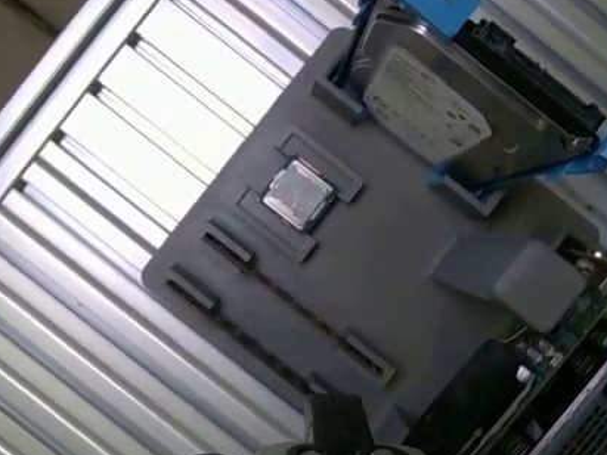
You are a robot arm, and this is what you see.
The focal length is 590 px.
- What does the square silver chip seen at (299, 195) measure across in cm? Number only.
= 3.5
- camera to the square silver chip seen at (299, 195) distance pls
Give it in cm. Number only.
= 35.5
